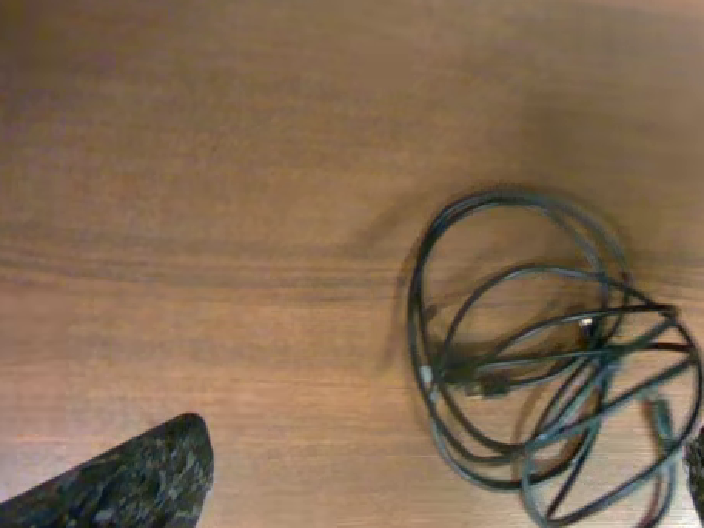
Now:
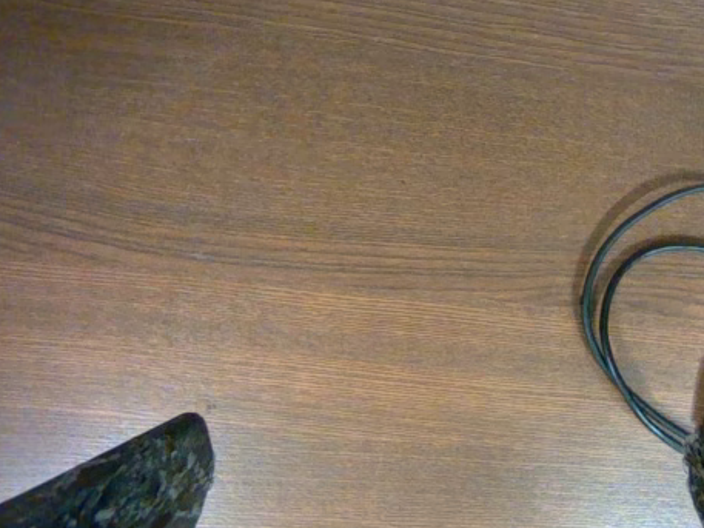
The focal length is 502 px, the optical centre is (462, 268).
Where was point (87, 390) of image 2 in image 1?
[22, 416]
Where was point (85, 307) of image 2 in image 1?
[22, 333]
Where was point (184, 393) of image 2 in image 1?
[127, 412]
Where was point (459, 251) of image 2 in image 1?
[392, 263]
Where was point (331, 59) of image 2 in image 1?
[267, 95]
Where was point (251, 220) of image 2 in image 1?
[193, 243]
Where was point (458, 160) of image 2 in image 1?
[387, 182]
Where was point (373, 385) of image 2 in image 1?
[315, 392]
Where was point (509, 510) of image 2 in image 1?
[449, 501]
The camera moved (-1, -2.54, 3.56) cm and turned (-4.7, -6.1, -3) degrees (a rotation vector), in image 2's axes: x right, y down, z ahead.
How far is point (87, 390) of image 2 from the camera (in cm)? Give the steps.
Match in image 1: (22, 416)
Lens distortion: small
Without the rotation = (22, 416) rotated by (4.7, 6.1, 3) degrees = (110, 343)
Disparity in y = 343 - 390 = -47 px
Pixels from centre = 343 - 268 = 75 px
Depth = (focal length · move down - pixels from centre · move ahead) / disparity = (502 · (-2.54) - 75 · 3.56) / (-47) = (-1275.08 - 267) / (-47) = -1542.08 / (-47) = 32.8 cm
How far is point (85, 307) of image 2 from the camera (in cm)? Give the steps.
Match in image 1: (22, 333)
Lens distortion: small
Without the rotation = (22, 333) rotated by (4.7, 6.1, 3) degrees = (109, 268)
Disparity in y = 268 - 307 = -39 px
Pixels from centre = 268 - 268 = 0 px
Depth = (focal length · move down - pixels from centre · move ahead) / disparity = (502 · (-2.54) - 0 · 3.56) / (-39) = (-1275.08 - 0) / (-39) = -1275.08 / (-39) = 32.7 cm
